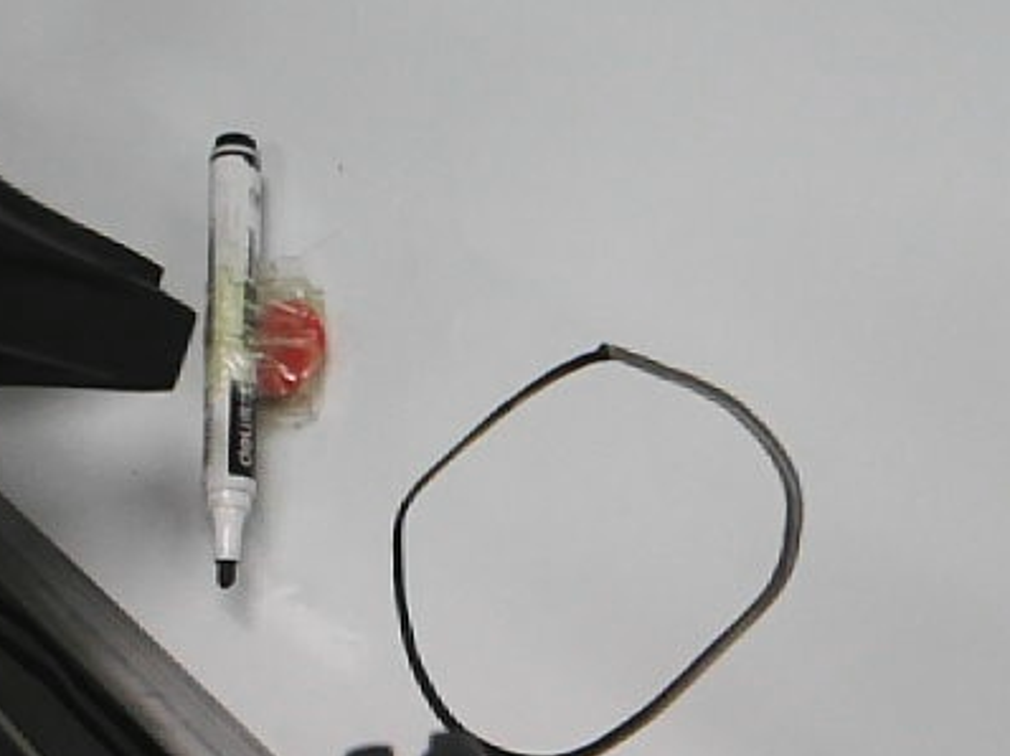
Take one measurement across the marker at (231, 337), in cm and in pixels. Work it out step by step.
Actual size ≈ 13.6 cm
Edge pixels: (227, 587), (236, 135)
Apparent size = √((236 − 227)² + (587 − 135)²) = 452 px
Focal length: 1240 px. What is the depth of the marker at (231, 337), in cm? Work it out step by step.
Depth = focal length × actual size ÷ apparent size = 1240 × 13.6 ÷ 452 = 37.3 cm
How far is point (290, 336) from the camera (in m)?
0.36
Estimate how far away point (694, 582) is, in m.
0.30
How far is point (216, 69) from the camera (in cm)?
41.8
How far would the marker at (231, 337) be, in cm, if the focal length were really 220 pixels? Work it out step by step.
Depth = focal length × actual size ÷ apparent size = 220 × 13.6 ÷ 452 = 6.6 cm
